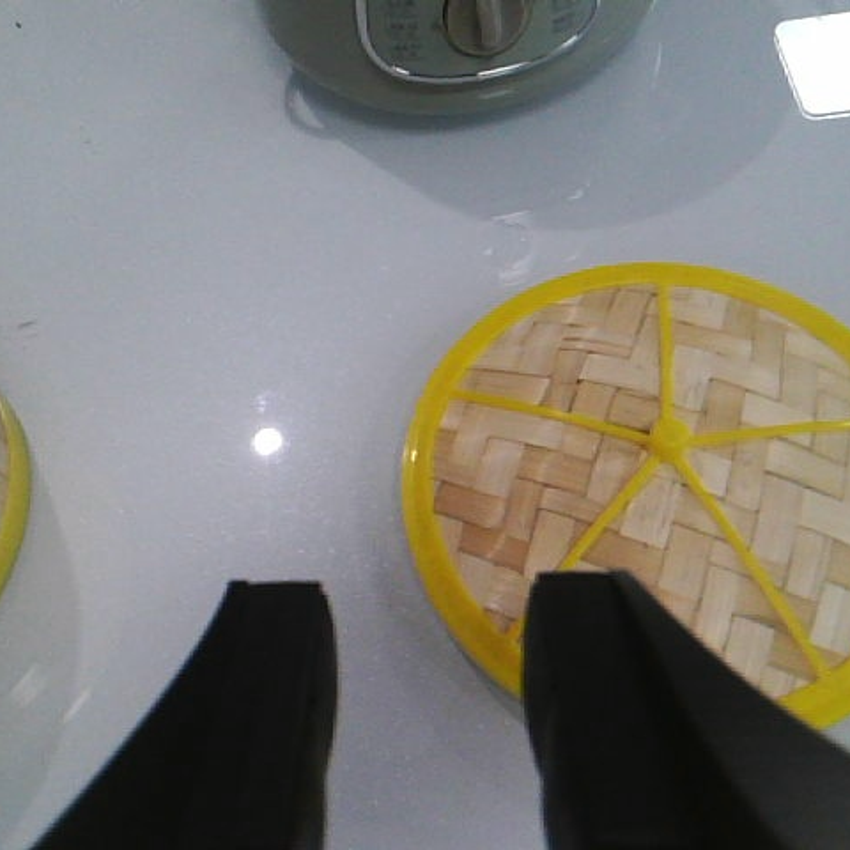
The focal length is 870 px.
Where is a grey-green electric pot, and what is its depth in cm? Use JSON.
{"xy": [429, 57], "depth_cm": 44.1}
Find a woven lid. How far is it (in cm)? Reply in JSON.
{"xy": [677, 425], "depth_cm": 34.7}
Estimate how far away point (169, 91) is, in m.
0.56
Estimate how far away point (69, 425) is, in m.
0.44
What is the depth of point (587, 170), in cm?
48.0
